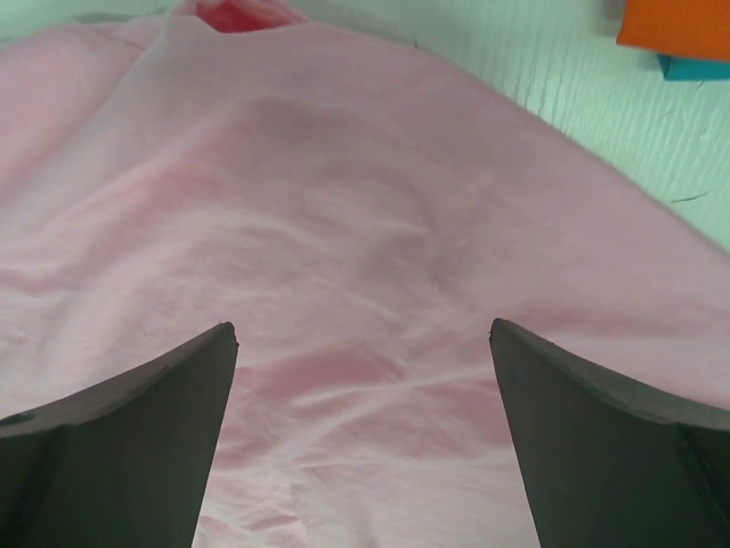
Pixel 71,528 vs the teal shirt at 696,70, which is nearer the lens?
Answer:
Pixel 71,528
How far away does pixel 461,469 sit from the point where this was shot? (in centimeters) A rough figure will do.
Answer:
Approximately 29 centimeters
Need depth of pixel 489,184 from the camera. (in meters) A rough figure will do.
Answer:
Approximately 0.20 meters
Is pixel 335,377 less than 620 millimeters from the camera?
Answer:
Yes
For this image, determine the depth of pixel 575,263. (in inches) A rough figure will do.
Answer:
Approximately 8 inches
